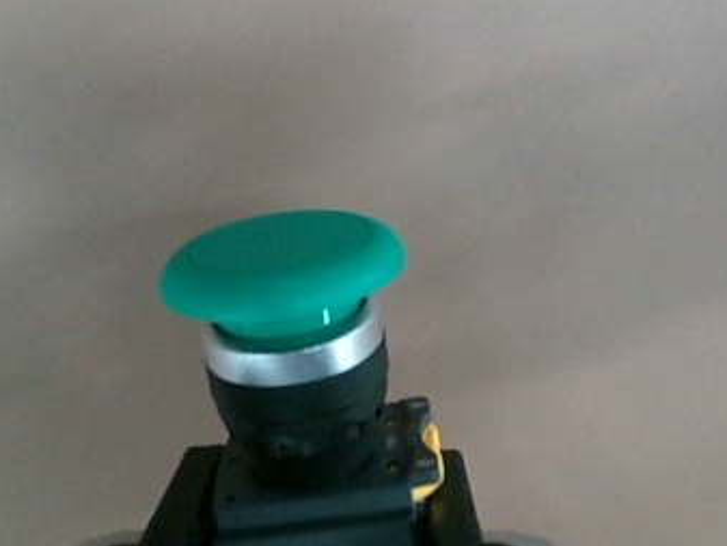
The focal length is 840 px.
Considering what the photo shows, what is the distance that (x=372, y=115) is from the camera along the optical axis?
0.205m

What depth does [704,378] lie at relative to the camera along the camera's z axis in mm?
236

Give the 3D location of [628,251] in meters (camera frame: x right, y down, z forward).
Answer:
(0.070, -0.006, 0.221)

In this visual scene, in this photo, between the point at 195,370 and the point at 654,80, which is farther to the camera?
the point at 195,370

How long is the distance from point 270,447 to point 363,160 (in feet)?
0.304

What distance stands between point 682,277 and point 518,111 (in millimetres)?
66

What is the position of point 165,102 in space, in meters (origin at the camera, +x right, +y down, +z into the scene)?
(-0.049, -0.042, 0.203)

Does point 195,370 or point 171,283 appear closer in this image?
point 171,283

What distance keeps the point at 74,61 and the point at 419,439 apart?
0.123m

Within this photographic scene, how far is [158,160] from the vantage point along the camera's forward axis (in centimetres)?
20.8

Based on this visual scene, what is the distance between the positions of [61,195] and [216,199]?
0.128 ft

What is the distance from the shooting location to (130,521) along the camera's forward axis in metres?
0.246

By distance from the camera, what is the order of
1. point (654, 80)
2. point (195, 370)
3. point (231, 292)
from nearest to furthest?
1. point (231, 292)
2. point (654, 80)
3. point (195, 370)

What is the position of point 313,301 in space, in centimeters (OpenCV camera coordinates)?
(-0.7, 0.4, 12.8)

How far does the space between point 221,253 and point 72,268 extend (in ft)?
0.306

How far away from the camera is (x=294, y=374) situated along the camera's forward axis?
0.427 ft

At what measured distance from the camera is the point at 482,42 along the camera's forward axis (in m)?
0.199

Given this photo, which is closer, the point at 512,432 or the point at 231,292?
the point at 231,292

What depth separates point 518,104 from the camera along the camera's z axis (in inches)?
8.08

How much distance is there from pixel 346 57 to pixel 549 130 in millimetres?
54

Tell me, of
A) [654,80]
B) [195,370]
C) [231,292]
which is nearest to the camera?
[231,292]

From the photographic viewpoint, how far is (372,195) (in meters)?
0.213

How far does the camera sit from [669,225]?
219 millimetres
